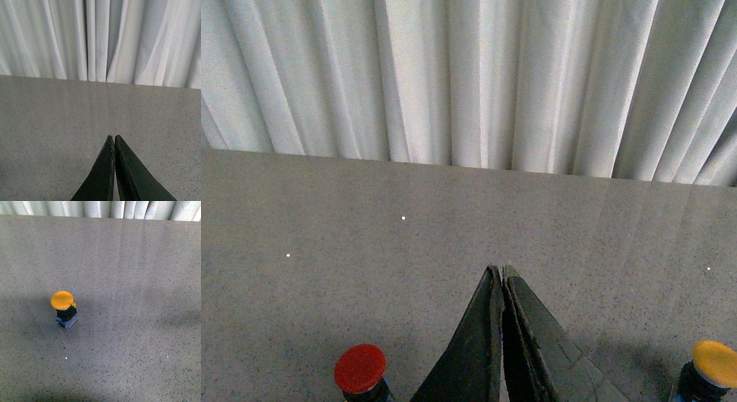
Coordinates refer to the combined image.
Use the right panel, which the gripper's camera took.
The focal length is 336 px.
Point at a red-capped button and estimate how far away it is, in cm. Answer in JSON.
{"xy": [360, 370], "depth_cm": 22.8}
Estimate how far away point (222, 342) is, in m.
0.337
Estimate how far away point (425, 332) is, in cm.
35.1
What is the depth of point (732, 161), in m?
0.634
